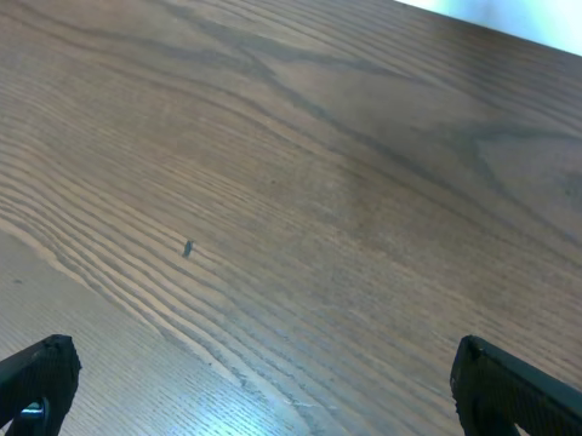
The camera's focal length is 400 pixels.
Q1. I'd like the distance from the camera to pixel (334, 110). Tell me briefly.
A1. Estimated at 34.8cm.

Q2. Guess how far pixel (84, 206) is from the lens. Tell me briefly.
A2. Approximately 35.4cm.

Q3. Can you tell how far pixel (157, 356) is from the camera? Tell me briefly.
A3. Close to 31.5cm.

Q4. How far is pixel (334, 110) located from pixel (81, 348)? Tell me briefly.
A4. Close to 30.0cm.

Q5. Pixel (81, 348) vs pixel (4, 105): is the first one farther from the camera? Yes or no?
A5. no

